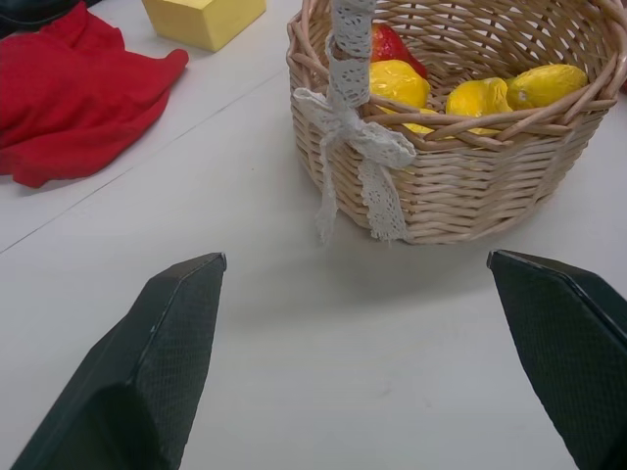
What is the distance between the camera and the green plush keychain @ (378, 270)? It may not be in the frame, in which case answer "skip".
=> skip
Estimate the distance from the camera to pixel (331, 140).
=> About 18.9 centimeters.
How far apart are pixel (375, 364) and the basket @ (469, 186) in real space, point to point? It may not be in the frame, in which case answer "skip".
=> Somewhere around 11.0 centimeters.
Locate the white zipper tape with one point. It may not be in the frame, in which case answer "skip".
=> skip
